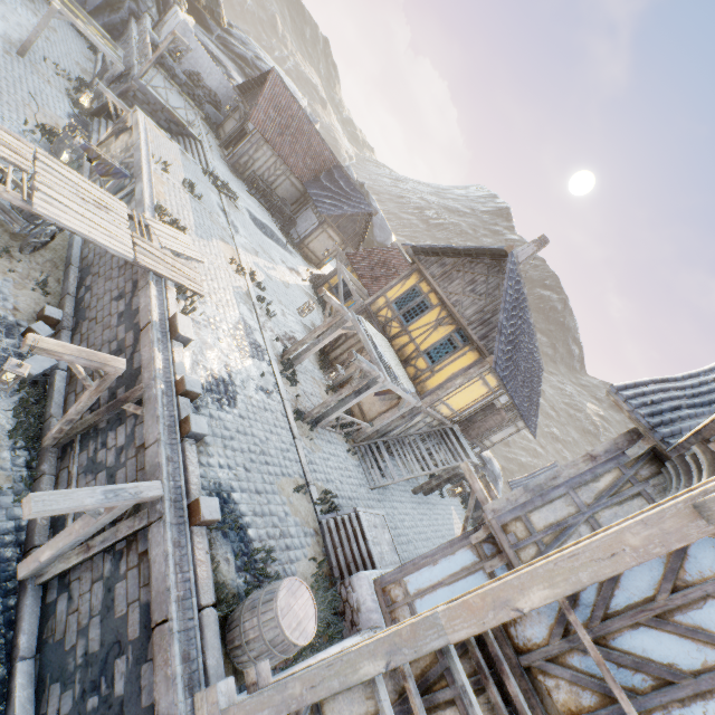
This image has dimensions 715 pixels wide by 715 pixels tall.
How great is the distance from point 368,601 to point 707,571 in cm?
611

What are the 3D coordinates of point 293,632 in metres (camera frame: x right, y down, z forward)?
(-0.94, 4.04, 5.24)

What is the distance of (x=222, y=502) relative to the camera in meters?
7.01

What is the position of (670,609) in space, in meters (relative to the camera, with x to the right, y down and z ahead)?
(2.81, 2.26, 3.20)

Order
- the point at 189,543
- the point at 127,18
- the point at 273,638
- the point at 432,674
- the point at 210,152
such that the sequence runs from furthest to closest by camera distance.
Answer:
the point at 127,18
the point at 210,152
the point at 189,543
the point at 273,638
the point at 432,674

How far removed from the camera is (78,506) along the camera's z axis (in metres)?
4.83

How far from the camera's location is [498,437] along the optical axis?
21547mm

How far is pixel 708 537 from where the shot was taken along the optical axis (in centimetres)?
324

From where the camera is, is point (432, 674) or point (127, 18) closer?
point (432, 674)

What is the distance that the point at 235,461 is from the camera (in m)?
7.94

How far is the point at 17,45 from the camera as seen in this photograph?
56.4 ft

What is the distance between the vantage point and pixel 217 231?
15.1m

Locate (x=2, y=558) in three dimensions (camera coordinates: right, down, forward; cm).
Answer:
(-641, 363, 646)

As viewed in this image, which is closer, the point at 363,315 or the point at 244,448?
the point at 244,448

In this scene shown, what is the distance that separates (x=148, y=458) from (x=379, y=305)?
459 inches

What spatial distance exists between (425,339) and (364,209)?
1442cm

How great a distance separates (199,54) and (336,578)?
31.7m

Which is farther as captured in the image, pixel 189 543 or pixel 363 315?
pixel 363 315

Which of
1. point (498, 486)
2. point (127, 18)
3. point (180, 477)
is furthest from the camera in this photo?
point (127, 18)

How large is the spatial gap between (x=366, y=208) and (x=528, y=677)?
83.7 ft

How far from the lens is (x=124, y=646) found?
17.6 feet

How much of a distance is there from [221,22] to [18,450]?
46.0m

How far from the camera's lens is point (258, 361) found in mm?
11492
